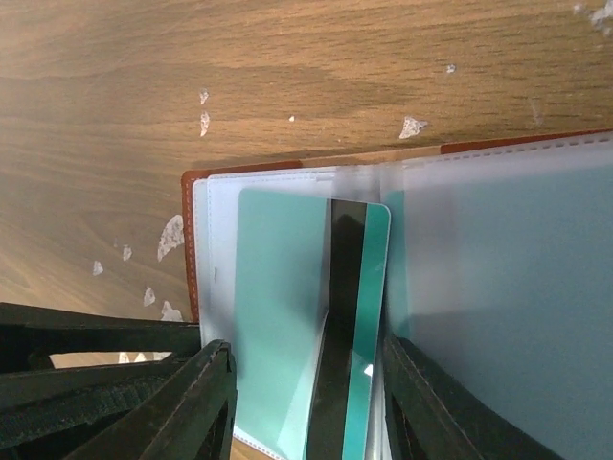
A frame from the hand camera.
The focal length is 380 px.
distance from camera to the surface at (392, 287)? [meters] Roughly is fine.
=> About 0.10 m from the camera.
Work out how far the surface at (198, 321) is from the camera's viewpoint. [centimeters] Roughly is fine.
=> Close to 15 cm.
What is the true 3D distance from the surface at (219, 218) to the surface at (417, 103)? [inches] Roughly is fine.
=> They're about 3 in apart.
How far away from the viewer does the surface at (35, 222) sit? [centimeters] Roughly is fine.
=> About 26 cm.
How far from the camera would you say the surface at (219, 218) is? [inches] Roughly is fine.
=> The camera is 5 in from the surface at (219, 218).
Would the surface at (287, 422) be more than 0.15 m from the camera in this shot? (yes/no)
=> No
